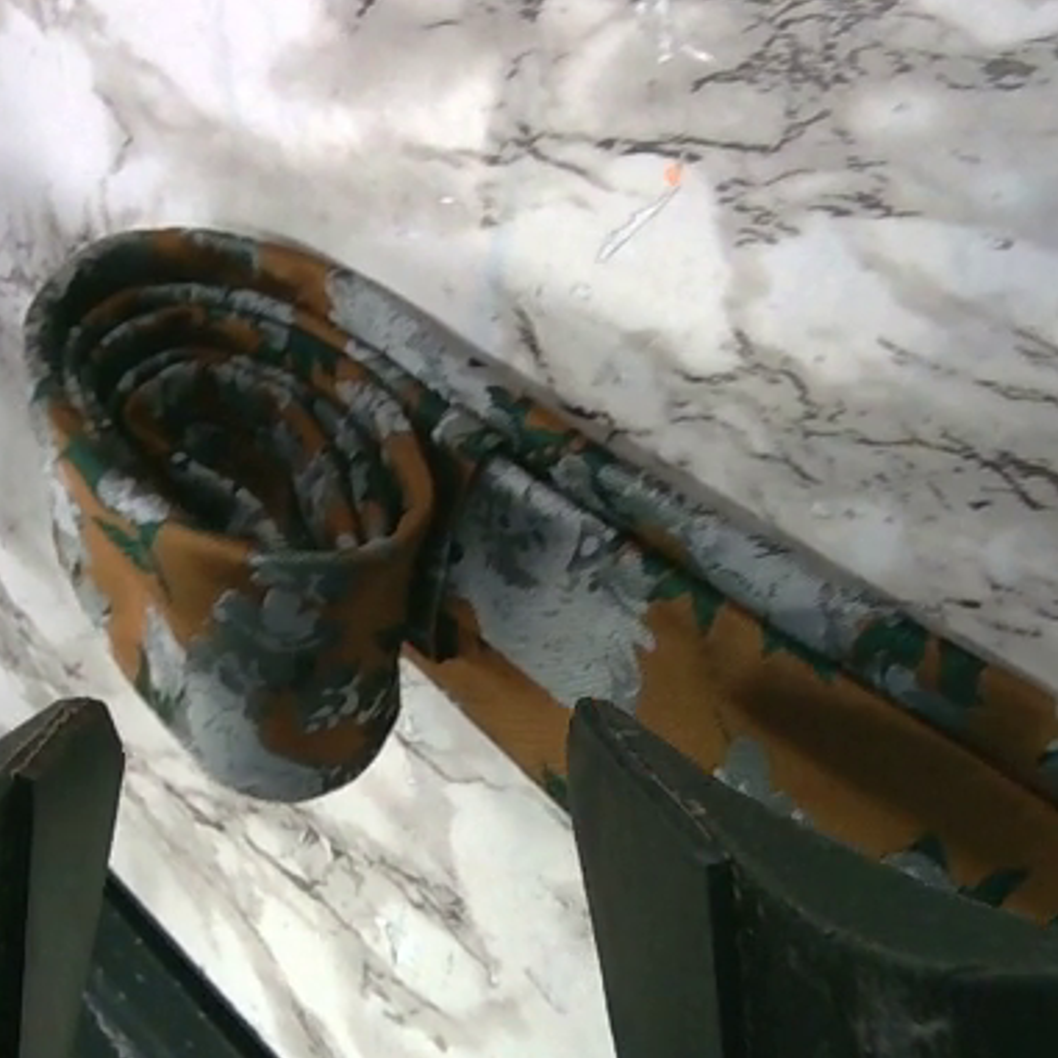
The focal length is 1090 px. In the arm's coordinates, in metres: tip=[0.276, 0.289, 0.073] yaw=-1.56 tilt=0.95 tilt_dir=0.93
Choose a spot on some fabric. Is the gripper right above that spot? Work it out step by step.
Fabric: pixel (309, 492)
Spot straight below the gripper: (550, 634)
Offset right in the image ≈ -0.048 m
Offset up in the image ≈ 0.017 m
Image right, in the arm's axes = (cos(yaw), sin(yaw)) = (cos(-1.56), sin(-1.56)) = (0.011, -1.000)
Image up, in the arm's axes = (-sin(yaw), cos(yaw)) = (1.000, 0.011)
Move = offset right * image right + offset up * image up = -0.048 * (0.011, -1.000) + 0.017 * (1.000, 0.011) = (0.016, 0.048) m
Target = tip + move = (0.276, 0.289) + (0.016, 0.048) = (0.292, 0.337) m
Length of the move = sqrt(0.016^2 + 0.048^2) = 0.051 m
Lined up (within 0.02 m)? 0.051 >= 0.02, so no
